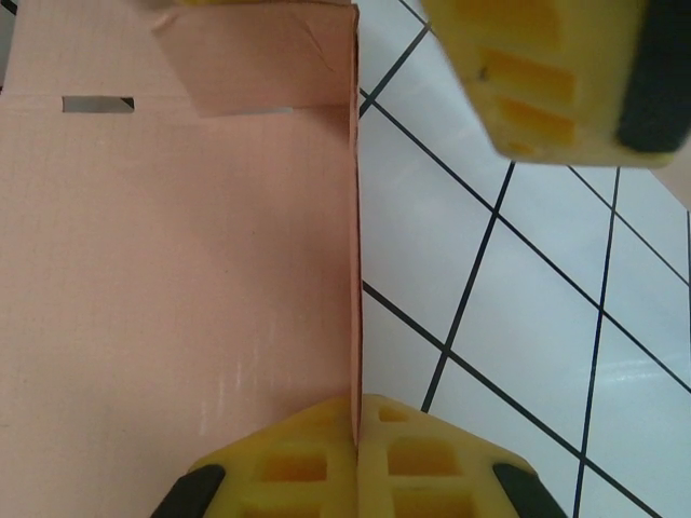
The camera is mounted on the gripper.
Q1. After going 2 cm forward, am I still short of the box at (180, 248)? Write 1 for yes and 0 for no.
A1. 1

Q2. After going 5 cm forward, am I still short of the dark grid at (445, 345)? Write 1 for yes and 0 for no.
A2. 1

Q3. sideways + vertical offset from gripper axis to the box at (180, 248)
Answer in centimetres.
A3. It's 4.8 cm left and 2.3 cm up.

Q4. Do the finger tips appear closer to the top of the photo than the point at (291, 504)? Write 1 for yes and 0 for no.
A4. 1.

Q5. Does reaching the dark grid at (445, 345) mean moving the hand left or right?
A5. Right, I think.

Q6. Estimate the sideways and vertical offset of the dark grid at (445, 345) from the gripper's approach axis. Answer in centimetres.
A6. It's 4.5 cm right and 5.3 cm down.

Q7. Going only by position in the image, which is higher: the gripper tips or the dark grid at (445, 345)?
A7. The dark grid at (445, 345) is higher in the image.

